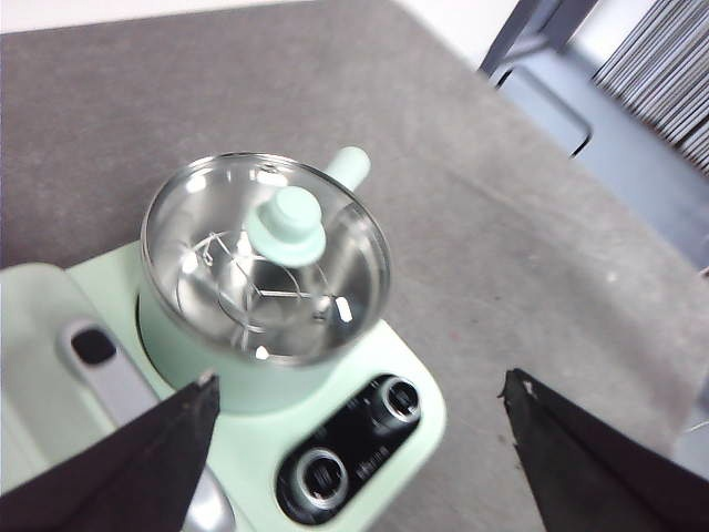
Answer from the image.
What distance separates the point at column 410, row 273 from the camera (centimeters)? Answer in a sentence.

The z-distance from the camera to the point at column 410, row 273 is 55.0 cm.

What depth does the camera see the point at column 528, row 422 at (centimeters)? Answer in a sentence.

From where the picture was taken, the point at column 528, row 422 is about 10.5 cm away.

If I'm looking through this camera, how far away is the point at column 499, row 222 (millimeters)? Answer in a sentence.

The camera sees the point at column 499, row 222 at a depth of 660 mm.

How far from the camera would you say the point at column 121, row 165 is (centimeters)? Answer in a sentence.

Along the camera's viewing axis, the point at column 121, row 165 is 48.2 cm out.

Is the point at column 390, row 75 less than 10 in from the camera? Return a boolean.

false

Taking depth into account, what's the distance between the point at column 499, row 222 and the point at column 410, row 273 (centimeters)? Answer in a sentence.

A straight line from the point at column 499, row 222 to the point at column 410, row 273 would be 18.0 cm long.

